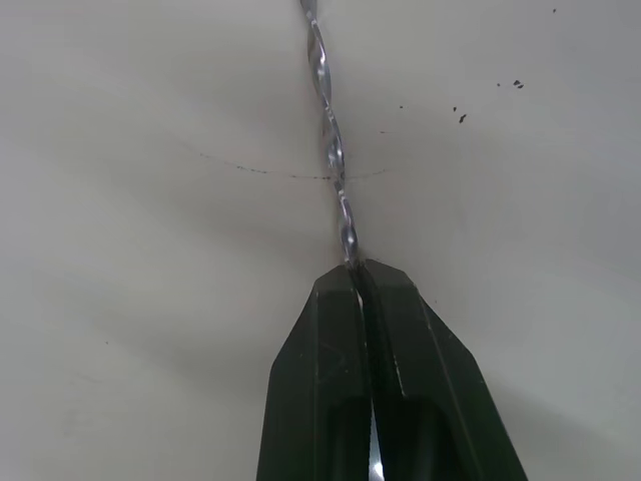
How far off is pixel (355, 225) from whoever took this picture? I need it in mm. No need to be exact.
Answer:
92
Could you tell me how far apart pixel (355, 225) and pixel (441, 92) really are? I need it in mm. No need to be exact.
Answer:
35
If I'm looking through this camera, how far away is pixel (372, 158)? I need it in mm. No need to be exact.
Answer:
90
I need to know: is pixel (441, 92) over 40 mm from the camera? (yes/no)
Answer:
Yes.
